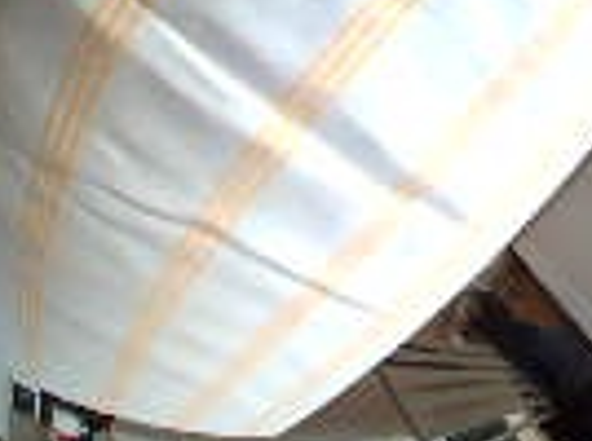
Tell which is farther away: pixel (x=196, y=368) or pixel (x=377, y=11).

Pixel (x=196, y=368).

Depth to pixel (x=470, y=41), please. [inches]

3.9 inches.

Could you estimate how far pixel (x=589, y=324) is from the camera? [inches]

42.2 inches.

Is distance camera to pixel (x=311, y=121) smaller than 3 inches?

Nope.

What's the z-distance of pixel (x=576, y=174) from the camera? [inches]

48.6 inches.

